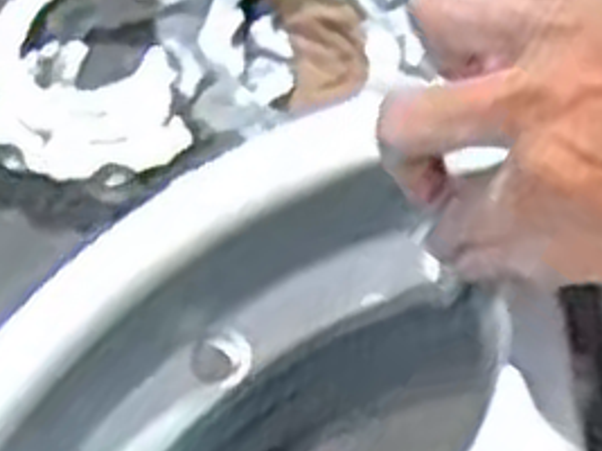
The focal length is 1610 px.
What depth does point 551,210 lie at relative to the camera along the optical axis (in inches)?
17.39

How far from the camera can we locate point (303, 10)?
0.762 meters

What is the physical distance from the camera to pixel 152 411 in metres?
0.518

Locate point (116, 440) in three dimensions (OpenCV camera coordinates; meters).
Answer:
(-0.058, 0.068, 0.512)

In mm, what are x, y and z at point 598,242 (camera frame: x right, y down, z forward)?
(82, 5, 441)

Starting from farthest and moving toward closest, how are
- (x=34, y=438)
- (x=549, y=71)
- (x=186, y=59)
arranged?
1. (x=186, y=59)
2. (x=34, y=438)
3. (x=549, y=71)

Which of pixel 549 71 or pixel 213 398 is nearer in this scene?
pixel 549 71

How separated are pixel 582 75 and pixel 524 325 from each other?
104mm

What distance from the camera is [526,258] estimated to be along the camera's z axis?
46.3cm

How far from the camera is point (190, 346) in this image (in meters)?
0.526

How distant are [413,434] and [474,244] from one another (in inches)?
7.92

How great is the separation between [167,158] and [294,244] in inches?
7.96

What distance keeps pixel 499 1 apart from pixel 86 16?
1.243 feet

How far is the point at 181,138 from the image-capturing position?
0.720m

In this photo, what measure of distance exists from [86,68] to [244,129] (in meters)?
0.103

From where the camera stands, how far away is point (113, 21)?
0.784 metres

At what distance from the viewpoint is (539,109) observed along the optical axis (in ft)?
1.419

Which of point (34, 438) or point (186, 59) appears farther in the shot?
point (186, 59)

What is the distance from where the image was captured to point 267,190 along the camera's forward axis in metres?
0.513

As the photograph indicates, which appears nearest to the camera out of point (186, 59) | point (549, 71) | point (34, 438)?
point (549, 71)

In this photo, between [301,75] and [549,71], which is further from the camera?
[301,75]

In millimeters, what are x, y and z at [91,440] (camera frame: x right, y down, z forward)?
(-66, 68, 510)

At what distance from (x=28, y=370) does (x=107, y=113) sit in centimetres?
25.7
